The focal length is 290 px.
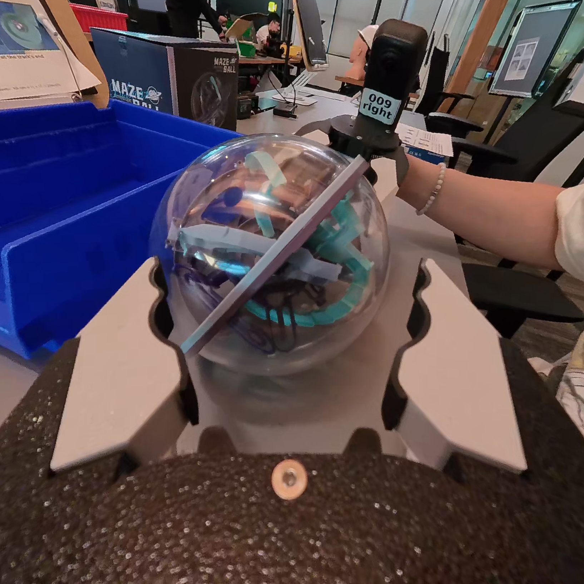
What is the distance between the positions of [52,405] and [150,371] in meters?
0.021

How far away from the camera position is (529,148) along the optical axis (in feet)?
3.296

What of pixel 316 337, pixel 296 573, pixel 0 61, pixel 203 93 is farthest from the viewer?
pixel 203 93

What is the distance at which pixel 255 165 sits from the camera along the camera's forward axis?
147mm

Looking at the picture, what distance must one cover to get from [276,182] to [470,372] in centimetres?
11.4

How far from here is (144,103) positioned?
0.473 meters

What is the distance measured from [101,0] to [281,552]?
6.305 metres

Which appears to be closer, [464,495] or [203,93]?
[464,495]

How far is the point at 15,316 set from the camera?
0.518 ft

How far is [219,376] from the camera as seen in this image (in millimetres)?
218

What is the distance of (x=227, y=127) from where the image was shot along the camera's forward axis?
57.6 centimetres

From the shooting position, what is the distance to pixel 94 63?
37.1 centimetres

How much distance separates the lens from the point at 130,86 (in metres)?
0.467

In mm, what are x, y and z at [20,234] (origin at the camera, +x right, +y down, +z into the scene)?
(-282, -61, 297)

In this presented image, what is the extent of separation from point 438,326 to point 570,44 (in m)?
6.340

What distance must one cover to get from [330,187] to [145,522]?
11.6 cm

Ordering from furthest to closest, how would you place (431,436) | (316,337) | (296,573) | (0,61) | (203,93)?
(203,93) → (0,61) → (316,337) → (431,436) → (296,573)

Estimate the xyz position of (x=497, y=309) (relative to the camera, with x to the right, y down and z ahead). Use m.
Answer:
(0.285, 0.023, 0.401)

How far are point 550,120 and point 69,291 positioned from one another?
1446 mm

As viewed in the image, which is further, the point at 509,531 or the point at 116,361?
the point at 116,361

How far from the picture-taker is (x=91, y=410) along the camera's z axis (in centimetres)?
6.6

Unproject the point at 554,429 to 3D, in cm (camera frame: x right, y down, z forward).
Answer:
(5.6, 2.9, 6.3)

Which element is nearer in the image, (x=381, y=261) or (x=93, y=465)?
(x=93, y=465)
